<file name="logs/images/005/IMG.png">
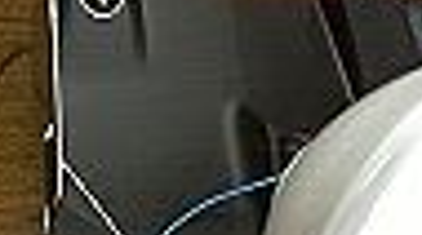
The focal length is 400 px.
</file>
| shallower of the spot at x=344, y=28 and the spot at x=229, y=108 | spot at x=229, y=108 |
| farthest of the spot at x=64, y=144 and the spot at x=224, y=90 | spot at x=224, y=90 |
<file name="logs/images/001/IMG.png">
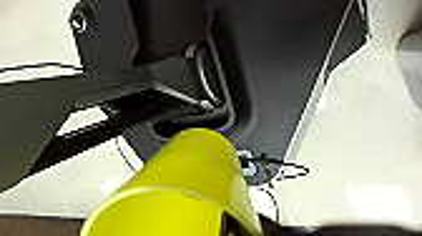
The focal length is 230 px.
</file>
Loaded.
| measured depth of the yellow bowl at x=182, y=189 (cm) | 10.1 |
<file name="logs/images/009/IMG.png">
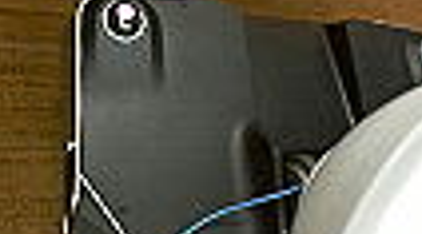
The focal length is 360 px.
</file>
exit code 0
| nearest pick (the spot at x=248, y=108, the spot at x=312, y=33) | spot at x=248, y=108 |
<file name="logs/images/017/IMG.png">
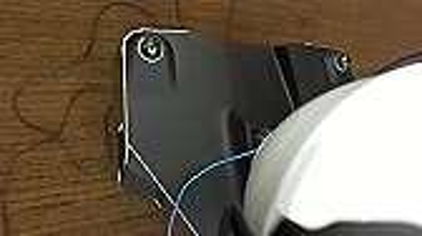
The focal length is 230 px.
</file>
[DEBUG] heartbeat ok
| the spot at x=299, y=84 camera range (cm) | 59.4 |
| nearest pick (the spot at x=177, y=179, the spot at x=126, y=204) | spot at x=177, y=179 |
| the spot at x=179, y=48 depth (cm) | 49.8 |
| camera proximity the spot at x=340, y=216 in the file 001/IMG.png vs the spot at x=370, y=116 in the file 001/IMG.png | spot at x=370, y=116 in the file 001/IMG.png |
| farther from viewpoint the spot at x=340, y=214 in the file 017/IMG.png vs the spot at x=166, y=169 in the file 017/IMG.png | spot at x=166, y=169 in the file 017/IMG.png |
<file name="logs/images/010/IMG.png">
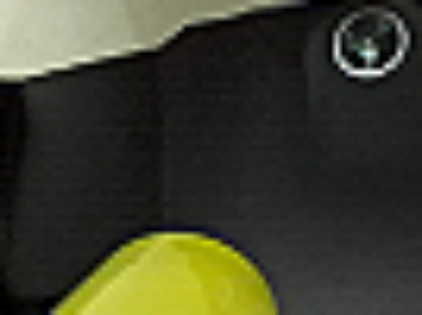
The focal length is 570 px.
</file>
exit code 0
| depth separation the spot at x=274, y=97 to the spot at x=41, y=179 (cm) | 9.8 |
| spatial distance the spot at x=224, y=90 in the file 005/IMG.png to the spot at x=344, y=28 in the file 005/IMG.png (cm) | 24.6 |
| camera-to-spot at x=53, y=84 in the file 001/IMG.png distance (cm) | 20.1 |
